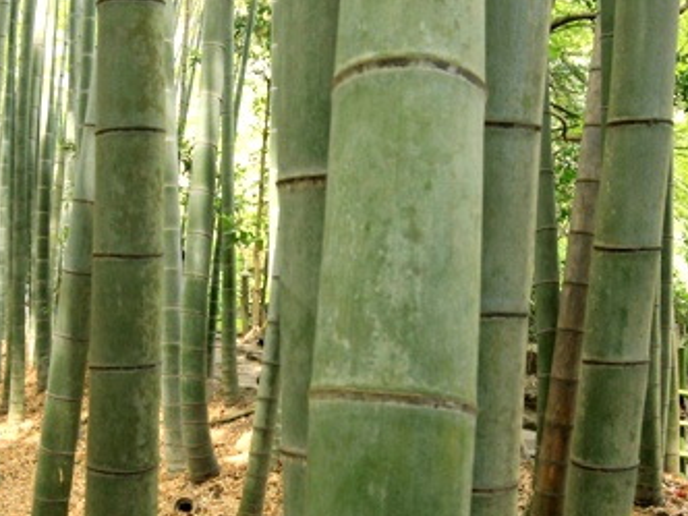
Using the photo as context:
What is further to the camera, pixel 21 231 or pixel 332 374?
pixel 21 231

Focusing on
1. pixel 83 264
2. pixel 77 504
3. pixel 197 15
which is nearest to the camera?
pixel 83 264

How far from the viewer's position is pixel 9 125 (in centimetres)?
711

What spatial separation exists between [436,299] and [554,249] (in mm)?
3495

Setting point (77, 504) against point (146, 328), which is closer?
point (146, 328)

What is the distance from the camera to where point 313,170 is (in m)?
1.11

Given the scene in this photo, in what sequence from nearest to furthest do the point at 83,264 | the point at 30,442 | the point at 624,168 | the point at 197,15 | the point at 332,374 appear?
1. the point at 332,374
2. the point at 624,168
3. the point at 83,264
4. the point at 30,442
5. the point at 197,15

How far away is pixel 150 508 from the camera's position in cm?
207

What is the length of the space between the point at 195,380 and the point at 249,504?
1.11 meters

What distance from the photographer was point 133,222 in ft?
6.53

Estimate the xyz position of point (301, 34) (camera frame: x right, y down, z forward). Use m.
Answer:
(-0.05, -0.26, 1.11)

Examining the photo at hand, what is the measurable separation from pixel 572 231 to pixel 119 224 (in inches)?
94.3

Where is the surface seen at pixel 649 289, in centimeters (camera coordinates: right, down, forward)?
(60, 6, 192)

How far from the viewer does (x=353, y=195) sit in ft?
2.94

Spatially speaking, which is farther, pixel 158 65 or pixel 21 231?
pixel 21 231

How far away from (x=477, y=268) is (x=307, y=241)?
0.26 metres

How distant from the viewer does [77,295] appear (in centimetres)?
291

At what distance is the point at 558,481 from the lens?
13.0 feet

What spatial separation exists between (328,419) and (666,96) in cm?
124

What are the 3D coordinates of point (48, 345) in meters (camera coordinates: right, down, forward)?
(-2.45, 0.72, 7.78)

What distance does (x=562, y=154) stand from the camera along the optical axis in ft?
22.6

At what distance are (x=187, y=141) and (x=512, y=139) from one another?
8.72m

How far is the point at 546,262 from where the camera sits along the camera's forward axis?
14.1 ft
